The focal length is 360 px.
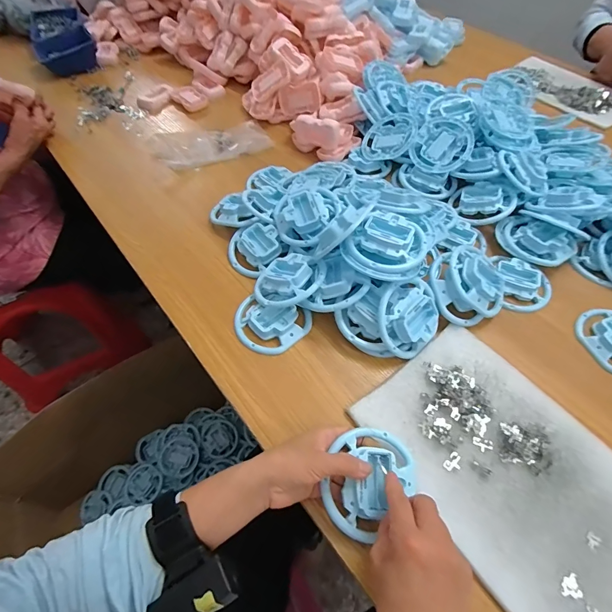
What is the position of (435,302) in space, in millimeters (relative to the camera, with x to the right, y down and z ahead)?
(173, -5, 486)

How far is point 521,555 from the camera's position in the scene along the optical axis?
0.346 meters

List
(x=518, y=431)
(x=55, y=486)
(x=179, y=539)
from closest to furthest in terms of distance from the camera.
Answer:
(x=179, y=539)
(x=518, y=431)
(x=55, y=486)

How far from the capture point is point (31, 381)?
1.033 metres

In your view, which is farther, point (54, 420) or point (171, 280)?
point (54, 420)

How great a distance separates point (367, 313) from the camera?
1.497 feet

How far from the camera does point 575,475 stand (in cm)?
38.7

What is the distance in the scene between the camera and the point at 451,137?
2.077ft

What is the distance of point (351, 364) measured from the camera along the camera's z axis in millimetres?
470

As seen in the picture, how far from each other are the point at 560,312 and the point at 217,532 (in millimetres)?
520

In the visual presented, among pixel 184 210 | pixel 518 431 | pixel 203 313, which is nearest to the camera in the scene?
pixel 518 431

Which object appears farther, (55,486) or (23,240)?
(55,486)

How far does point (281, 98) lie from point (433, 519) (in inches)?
30.40

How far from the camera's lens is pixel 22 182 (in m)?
0.768

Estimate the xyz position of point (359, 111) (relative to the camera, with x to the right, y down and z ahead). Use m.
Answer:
(0.104, -0.378, 0.707)

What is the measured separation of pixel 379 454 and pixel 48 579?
0.291 metres

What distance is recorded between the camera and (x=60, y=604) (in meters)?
0.269

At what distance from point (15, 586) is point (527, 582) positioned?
42.8 cm

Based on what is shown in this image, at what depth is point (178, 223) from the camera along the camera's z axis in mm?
619

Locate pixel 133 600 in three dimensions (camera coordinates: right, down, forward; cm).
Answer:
(-13.9, 23.7, 29.2)

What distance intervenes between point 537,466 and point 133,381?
0.844 m

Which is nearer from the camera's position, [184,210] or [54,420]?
[184,210]

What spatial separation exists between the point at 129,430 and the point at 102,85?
33.46 inches
